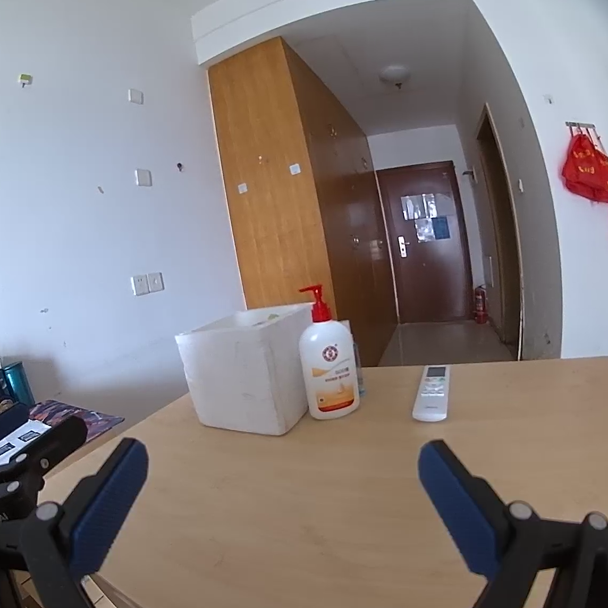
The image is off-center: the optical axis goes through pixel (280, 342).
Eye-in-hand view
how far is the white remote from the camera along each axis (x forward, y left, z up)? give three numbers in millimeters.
(418, -207, -79)

